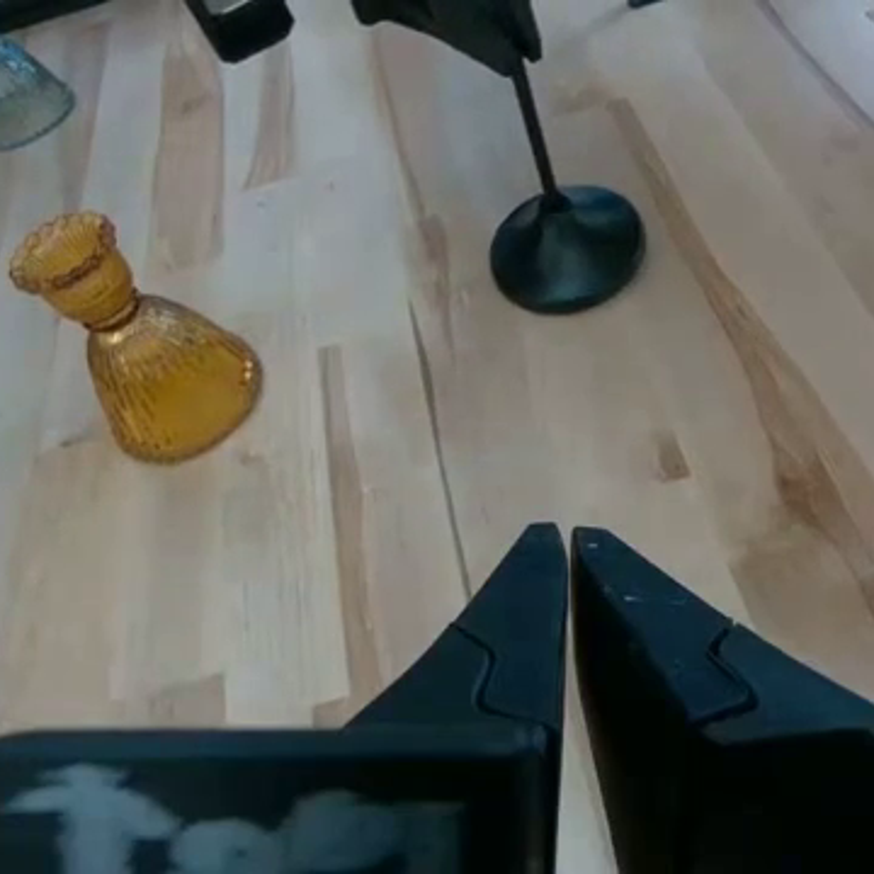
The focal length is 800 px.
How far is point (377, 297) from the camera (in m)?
0.36
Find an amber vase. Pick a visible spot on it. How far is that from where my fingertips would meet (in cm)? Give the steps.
Where the fingertips would meet: at (581, 573), depth: about 10.9 cm
Amber vase: at (173, 367), depth: about 31.3 cm
Forward = object depth - fingertip depth = 31.3 - 10.9 = 20.4 cm
Right of the fingertips: about -14.2 cm
Down from the fingertips: about -4.6 cm
Distance = sqrt(forward^2 + right^2 + down^2) = sqrt(20.4^2 + (-14.2)^2 + (-4.6)^2) = 25.3 cm
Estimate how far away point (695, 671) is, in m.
0.07
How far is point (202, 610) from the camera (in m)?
0.29
